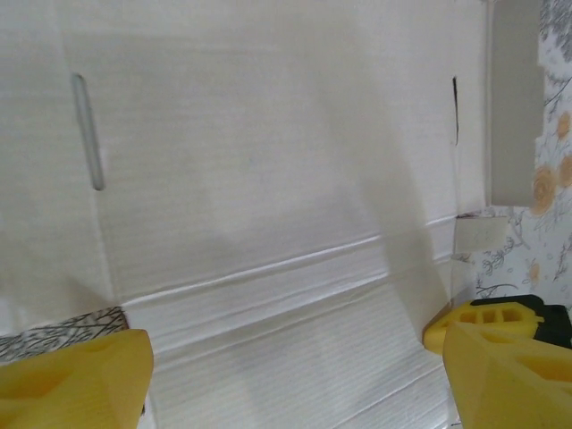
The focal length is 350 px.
Judging by eye, the paper box @ (269,171) is 16 centimeters from the camera.
Of the spot at pixel (264,307) and the spot at pixel (418,220), the one nearer the lens is the spot at pixel (264,307).
For the spot at pixel (206,321) versus the spot at pixel (454,189), closer to the camera is the spot at pixel (206,321).
When the spot at pixel (81,318) and the spot at pixel (366,399) are compared by camera distance, the farther is the spot at pixel (366,399).
The spot at pixel (394,200) has a depth from the camera of 20 centimeters.
The actual distance between the spot at pixel (394,200) and the spot at pixel (81,318) is close to 16 centimeters.
In the real scene, the spot at pixel (264,307) and the paper box @ (269,171) are separated by 6 centimeters, point to point.
